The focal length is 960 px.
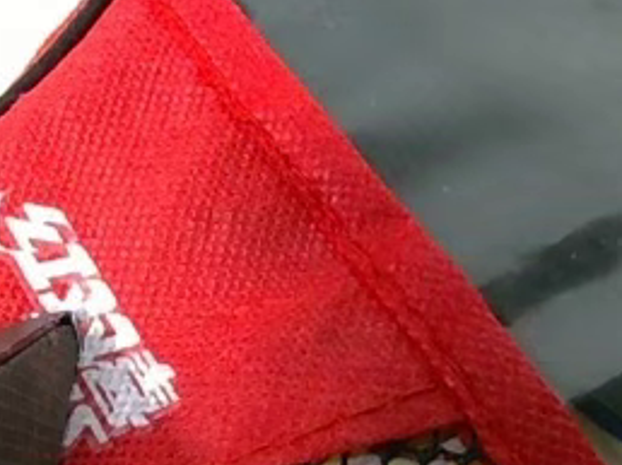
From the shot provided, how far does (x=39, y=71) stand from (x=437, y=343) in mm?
65

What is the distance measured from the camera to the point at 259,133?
0.377 feet

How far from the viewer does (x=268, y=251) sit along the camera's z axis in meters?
0.108

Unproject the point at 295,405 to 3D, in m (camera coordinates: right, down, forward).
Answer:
(-0.002, 0.018, 0.096)

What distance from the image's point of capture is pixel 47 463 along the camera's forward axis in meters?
0.090

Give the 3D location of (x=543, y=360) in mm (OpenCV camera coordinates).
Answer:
(25, 14, 101)

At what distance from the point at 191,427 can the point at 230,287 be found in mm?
18

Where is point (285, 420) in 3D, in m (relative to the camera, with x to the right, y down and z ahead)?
(-0.003, 0.019, 0.095)

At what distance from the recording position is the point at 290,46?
123 millimetres

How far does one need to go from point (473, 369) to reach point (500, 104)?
3.3cm

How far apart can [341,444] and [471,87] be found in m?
0.045

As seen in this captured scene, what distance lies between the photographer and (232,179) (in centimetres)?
11.4

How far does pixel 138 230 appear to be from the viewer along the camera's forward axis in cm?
11.3

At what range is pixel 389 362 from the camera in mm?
97

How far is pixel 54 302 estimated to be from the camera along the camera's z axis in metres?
0.104

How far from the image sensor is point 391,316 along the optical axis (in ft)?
0.326

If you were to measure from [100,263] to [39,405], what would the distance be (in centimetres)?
2.5

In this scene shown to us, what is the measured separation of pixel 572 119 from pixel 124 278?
0.180 feet
